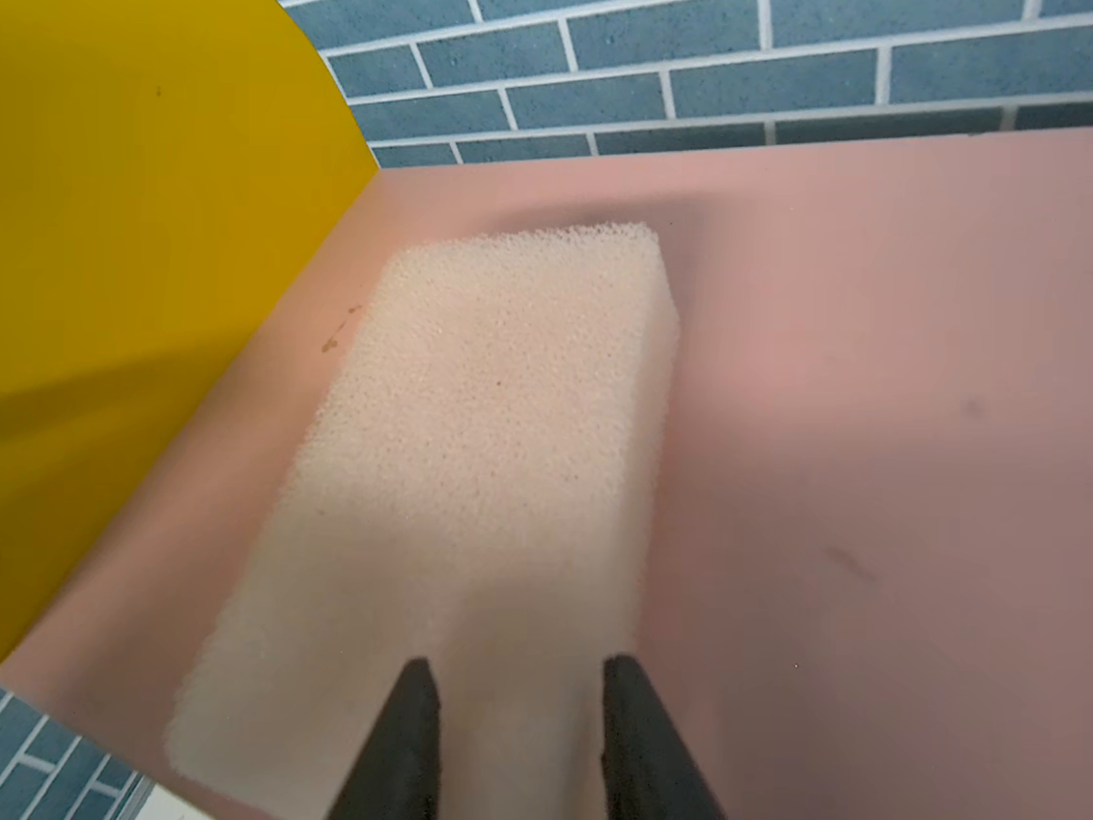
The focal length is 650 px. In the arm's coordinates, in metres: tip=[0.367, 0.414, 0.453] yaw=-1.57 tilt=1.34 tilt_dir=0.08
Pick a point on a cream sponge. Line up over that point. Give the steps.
Cream sponge: at (454, 535)
Where the gripper would land: (511, 701)
Error right in the picture: about -0.009 m
Error up in the picture: about 0.026 m
Picture right, in the arm's axes = (cos(yaw), sin(yaw)) = (cos(-1.57), sin(-1.57)) = (0.001, -1.000)
Picture up, in the arm's axes = (-sin(yaw), cos(yaw)) = (1.000, 0.001)
Move = error right * picture right + error up * picture up = -0.009 * (0.001, -1.000) + 0.026 * (1.000, 0.001) = (0.026, 0.009) m
Target = tip + move = (0.367, 0.414) + (0.026, 0.009) = (0.393, 0.423) m
Length of the move = sqrt(0.026^2 + 0.009^2) = 0.028 m
Lined up before the move (within 0.02 m)? 0.028 >= 0.02, so no
